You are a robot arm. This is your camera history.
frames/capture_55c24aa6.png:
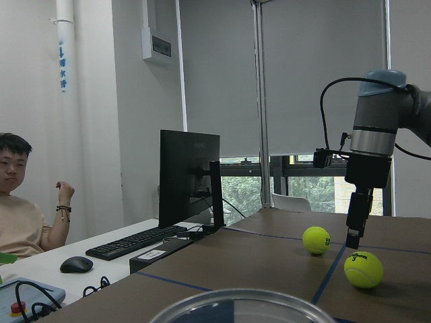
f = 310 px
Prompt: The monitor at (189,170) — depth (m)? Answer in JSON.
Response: {"estimate_m": 1.15}

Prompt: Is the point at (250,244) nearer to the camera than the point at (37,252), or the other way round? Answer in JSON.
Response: {"estimate": "point at (250,244)"}

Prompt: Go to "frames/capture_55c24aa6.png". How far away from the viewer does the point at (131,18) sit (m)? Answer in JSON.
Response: {"estimate_m": 2.41}

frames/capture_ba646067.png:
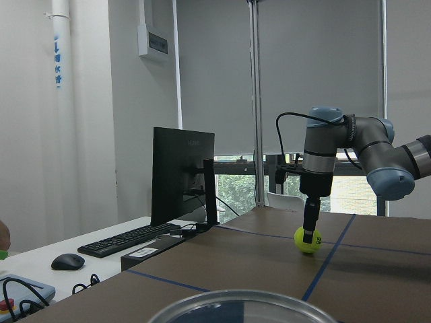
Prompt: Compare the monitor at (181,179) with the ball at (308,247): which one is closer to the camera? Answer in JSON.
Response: {"estimate": "ball"}

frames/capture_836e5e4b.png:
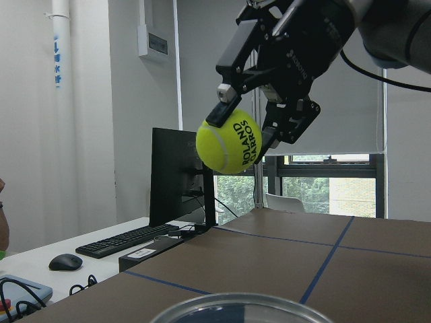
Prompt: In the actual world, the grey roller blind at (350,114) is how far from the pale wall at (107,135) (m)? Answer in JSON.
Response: {"estimate_m": 1.80}

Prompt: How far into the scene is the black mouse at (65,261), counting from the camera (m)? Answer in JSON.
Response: {"estimate_m": 1.01}

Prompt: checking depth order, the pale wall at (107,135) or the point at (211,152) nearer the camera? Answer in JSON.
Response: {"estimate": "point at (211,152)"}

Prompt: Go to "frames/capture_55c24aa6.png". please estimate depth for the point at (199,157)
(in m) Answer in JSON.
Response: {"estimate_m": 1.22}

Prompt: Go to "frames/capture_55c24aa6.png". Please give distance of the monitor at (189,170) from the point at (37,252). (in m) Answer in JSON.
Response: {"estimate_m": 0.77}

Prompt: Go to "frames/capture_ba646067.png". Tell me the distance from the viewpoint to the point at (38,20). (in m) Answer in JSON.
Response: {"estimate_m": 2.34}

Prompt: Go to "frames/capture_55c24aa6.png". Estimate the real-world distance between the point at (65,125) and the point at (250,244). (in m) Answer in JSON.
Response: {"estimate_m": 1.96}

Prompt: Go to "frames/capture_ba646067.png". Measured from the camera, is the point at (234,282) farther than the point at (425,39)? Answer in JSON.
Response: {"estimate": false}

